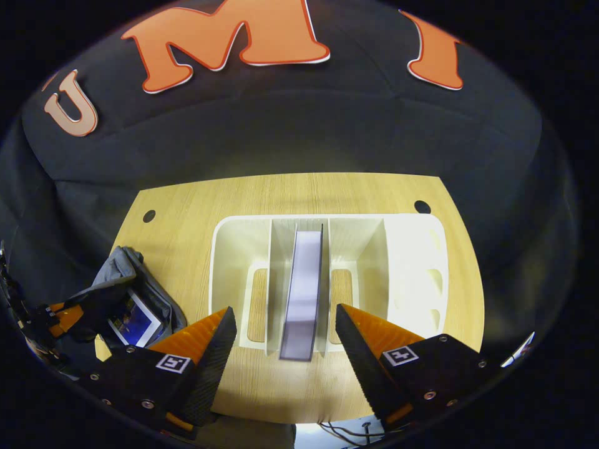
the wooden table seen at (x=188, y=212) depth from viewpoint	0.533 metres
pixel (x=181, y=302) distance from viewpoint	0.382 metres
nearest to cam (pixel (x=170, y=203)|the white bookshelf seen at (x=412, y=262))	the white bookshelf seen at (x=412, y=262)
pixel (x=220, y=243) compared to pixel (x=160, y=300), nearer	pixel (x=220, y=243)
distance from camera to pixel (x=192, y=230)	0.495 metres
real distance the white bookshelf seen at (x=412, y=262) to the wooden table seen at (x=188, y=212)	0.582 metres
pixel (x=410, y=178) depth estimate	0.568 metres
